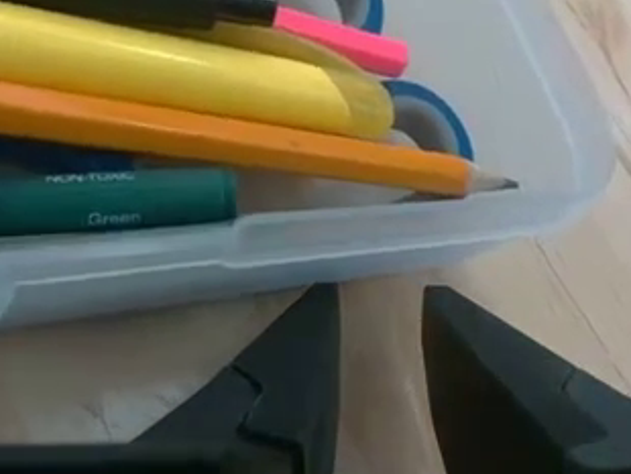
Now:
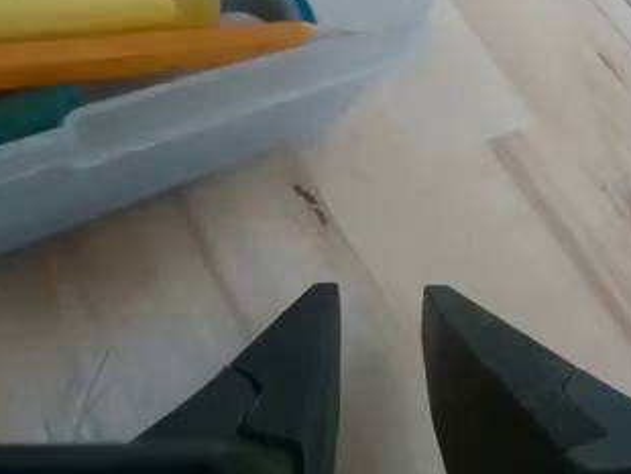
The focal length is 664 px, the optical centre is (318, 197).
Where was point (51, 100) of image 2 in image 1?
moved
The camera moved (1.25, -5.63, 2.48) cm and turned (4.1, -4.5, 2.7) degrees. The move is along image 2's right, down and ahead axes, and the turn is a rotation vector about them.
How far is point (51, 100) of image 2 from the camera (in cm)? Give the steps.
Match in image 1: it moved, so can't triangulate
Depth by eye ≈ 9.6 cm
